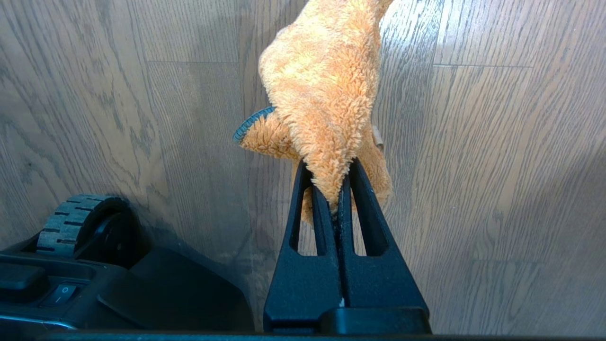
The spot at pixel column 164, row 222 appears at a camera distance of 506 millimetres.
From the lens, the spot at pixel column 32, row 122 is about 448 millimetres away.
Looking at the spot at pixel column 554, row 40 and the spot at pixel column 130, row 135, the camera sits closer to the spot at pixel column 554, row 40.
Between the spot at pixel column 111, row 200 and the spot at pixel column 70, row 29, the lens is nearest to the spot at pixel column 70, row 29.
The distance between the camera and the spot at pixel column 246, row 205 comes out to 480 millimetres.
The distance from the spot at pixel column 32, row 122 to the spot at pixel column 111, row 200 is 164 millimetres.
